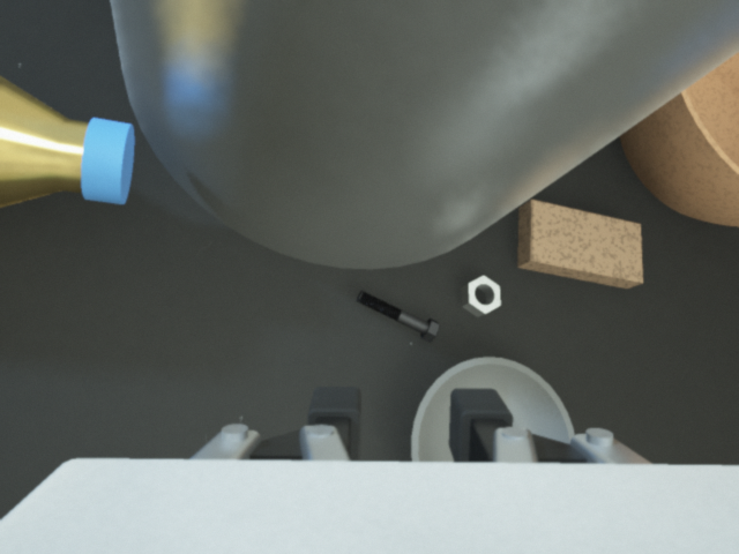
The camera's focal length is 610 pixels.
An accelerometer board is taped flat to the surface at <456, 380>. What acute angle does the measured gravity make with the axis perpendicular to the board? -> 52°
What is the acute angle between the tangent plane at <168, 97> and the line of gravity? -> 0°
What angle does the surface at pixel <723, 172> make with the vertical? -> 1°
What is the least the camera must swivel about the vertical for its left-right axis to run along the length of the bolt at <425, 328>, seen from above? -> 22°
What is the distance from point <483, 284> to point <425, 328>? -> 3.8 centimeters
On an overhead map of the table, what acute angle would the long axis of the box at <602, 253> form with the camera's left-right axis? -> 6°
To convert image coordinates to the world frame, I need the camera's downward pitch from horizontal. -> 67°
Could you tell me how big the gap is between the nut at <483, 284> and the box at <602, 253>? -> 2.0 centimeters
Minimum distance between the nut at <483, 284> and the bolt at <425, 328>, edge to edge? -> 1.7 centimeters
